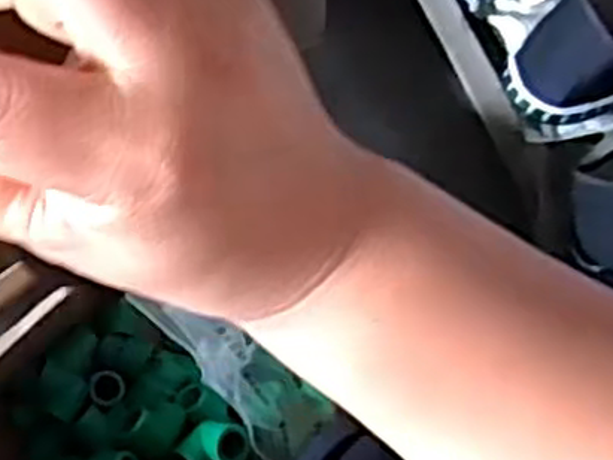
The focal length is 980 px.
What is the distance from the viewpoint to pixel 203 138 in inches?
7.97

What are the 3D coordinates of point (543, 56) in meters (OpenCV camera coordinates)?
(0.156, -0.119, 0.794)

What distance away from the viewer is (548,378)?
270 millimetres

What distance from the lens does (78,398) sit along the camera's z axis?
0.699 metres

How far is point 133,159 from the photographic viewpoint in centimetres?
19.7

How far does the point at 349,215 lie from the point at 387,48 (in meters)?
0.665

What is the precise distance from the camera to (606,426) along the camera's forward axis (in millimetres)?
271

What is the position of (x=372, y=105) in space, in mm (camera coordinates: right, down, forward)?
(47, -105, 921)

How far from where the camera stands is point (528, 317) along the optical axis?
0.274 metres

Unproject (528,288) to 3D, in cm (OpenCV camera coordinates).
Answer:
(5.4, 1.6, 27.8)

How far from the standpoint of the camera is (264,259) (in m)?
0.232

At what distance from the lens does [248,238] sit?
225 mm

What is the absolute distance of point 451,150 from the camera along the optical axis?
87.2 centimetres
